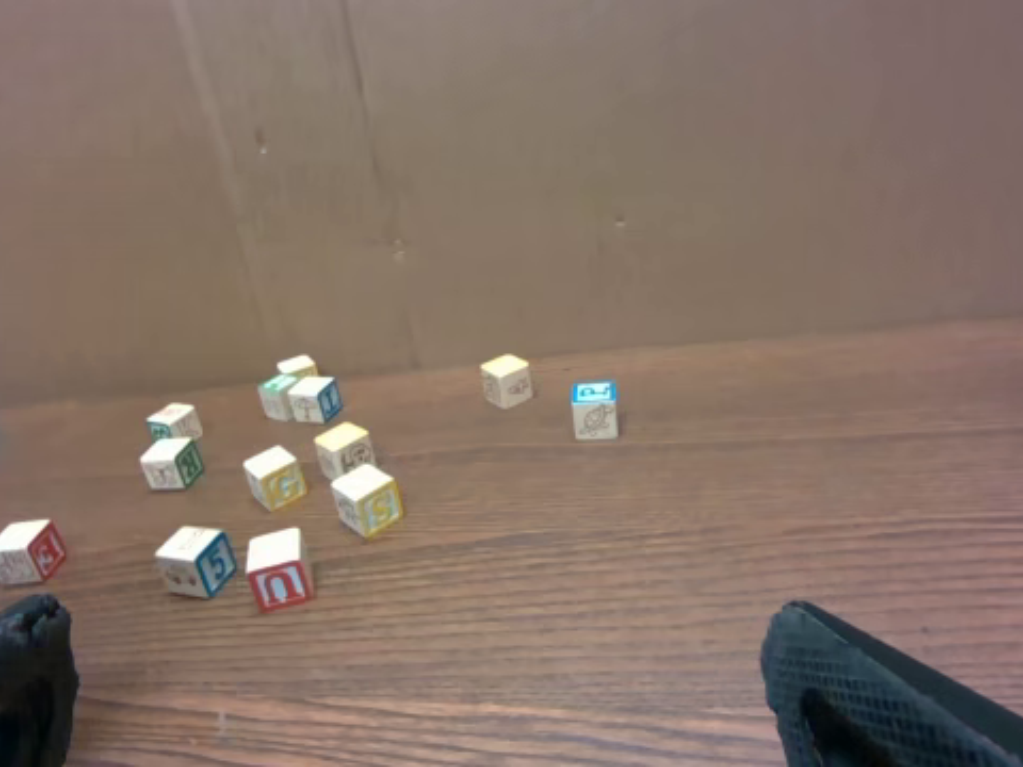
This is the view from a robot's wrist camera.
Operator: Before I do anything, I need to know how wide the cream cube at (367, 488) is.
Robot: about 41mm
